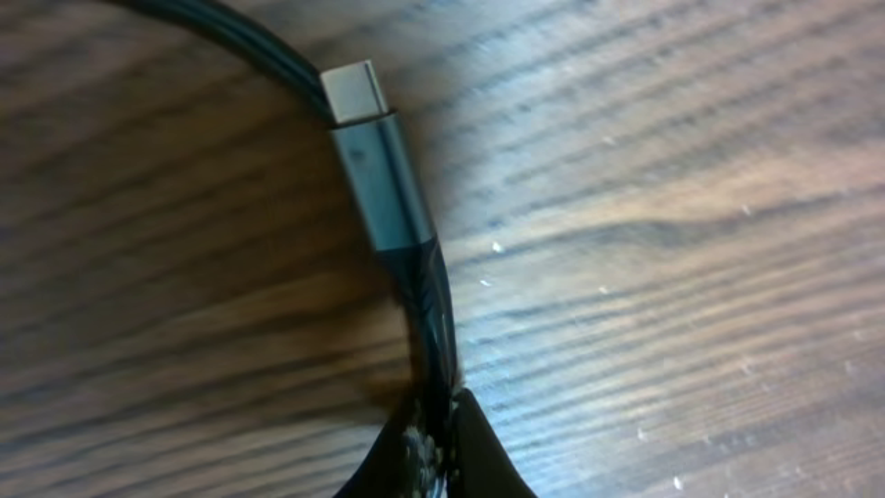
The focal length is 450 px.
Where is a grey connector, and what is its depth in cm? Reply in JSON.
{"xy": [367, 133], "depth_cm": 7.3}
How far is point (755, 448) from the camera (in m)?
0.120
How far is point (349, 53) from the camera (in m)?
0.072
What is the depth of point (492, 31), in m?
0.074
